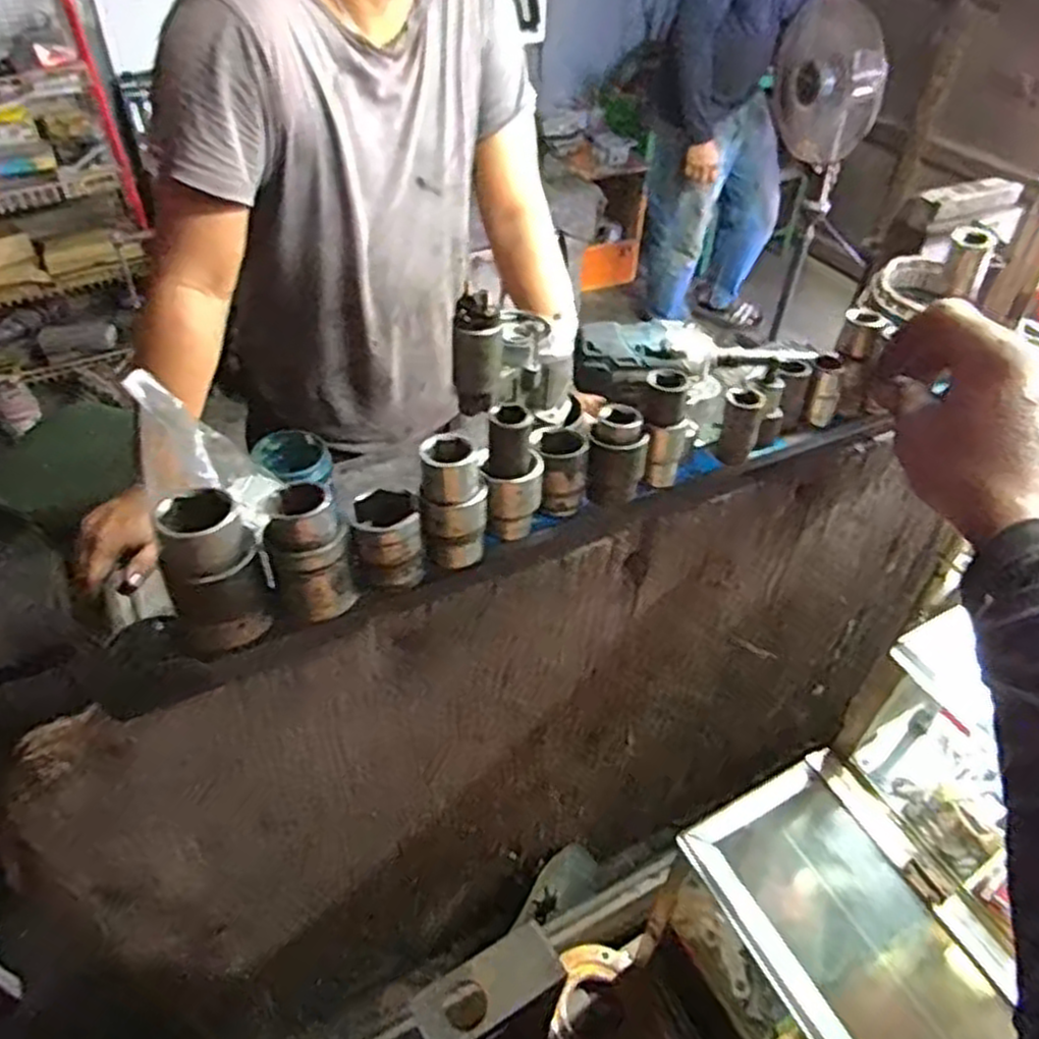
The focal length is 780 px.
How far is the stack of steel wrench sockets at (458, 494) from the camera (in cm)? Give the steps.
Edges: (452, 432), (455, 572)
Physical span ≈ 6.4 cm
Span in pixels = √((455 − 452)² + (572 − 432)²) = 140 px
Distance from the camera = focal length × physical span ÷ span in pixels = 780 × 6.4 ÷ 140 = 35.7 cm
